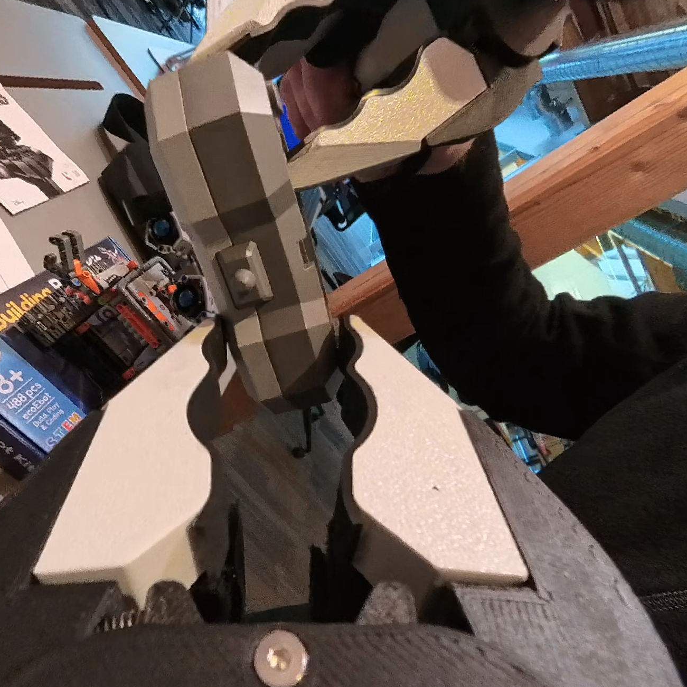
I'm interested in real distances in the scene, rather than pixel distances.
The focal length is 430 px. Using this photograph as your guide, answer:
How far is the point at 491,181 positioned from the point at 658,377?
18.5 centimetres

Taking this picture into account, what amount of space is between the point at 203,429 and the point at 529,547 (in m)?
0.068

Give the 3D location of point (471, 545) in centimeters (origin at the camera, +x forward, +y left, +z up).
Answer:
(6.8, -1.9, -3.1)

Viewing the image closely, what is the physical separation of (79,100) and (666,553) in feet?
3.370

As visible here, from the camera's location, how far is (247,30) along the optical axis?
12.7 centimetres

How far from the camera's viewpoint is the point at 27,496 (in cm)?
6.5

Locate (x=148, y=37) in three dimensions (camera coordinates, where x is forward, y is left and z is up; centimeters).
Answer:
(118.5, 56.7, 86.8)

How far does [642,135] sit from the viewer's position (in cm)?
95.8

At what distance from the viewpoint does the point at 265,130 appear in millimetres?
104

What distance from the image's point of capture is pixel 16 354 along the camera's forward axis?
372 millimetres

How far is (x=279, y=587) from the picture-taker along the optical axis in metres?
1.663

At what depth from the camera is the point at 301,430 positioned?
8.019 ft

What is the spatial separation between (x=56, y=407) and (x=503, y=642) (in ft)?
1.473

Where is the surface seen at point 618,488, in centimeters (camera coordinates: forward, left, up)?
(27.7, -15.9, -8.8)

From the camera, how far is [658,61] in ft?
9.817

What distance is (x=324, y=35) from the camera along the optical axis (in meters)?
0.181

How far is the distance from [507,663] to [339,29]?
0.209m
